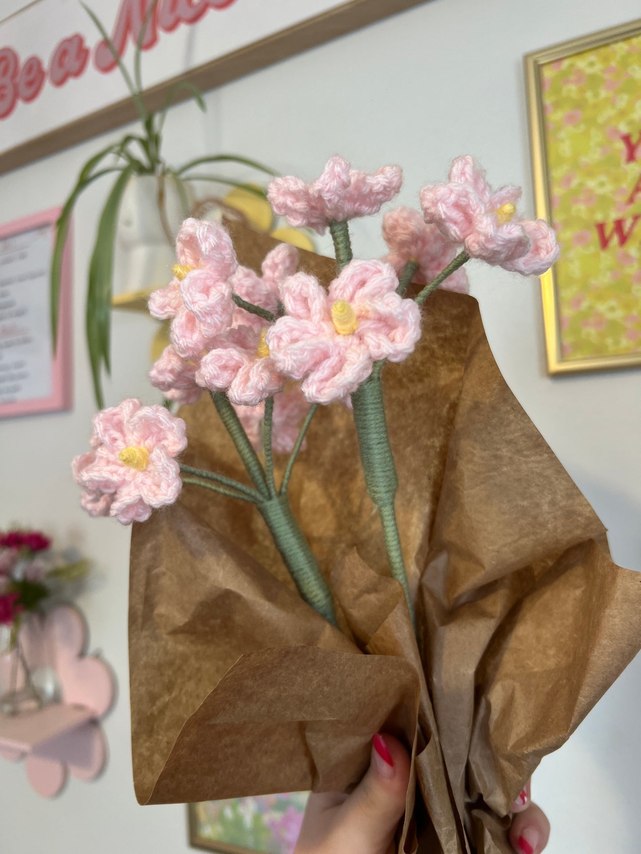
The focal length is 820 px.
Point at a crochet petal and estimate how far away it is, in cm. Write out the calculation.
Location: (299, 345)
Opposite edges: (269, 349), (336, 341)
Apparent size = sqrt((336 - 269)^2 + (349 - 341)^2) = 67 px
Real size: about 3.0 cm
Distance from the camera = focal length * real size / apparent size = 820 * 3.0 / 67 = 36.7 cm
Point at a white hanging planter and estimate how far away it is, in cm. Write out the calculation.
Location: (146, 234)
Opposite edges: (136, 291), (156, 176)
Apparent size = sqrt((156 - 136)^2 + (291 - 176)^2) = 117 px
Real size: about 11.0 cm
Distance from the camera = focal length * real size / apparent size = 820 * 11.0 / 117 = 77.1 cm
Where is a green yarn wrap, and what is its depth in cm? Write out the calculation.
Location: (379, 469)
Opposite edges: (374, 364), (413, 620)
Apparent size = sqrt((413 - 374)^2 + (620 - 364)^2) = 259 px
Real size: about 13.0 cm
Distance from the camera = focal length * real size / apparent size = 820 * 13.0 / 259 = 41.2 cm
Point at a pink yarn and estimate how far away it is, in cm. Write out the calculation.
Location: (335, 349)
Opposite edges: (277, 366), (398, 296)
Apparent size = sqrt((398 - 277)^2 + (366 - 296)^2) = 140 px
Real size: about 6.2 cm
Distance from the camera = focal length * real size / apparent size = 820 * 6.2 / 140 = 36.3 cm
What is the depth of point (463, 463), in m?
0.420
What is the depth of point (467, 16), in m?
0.661
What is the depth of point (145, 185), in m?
0.772
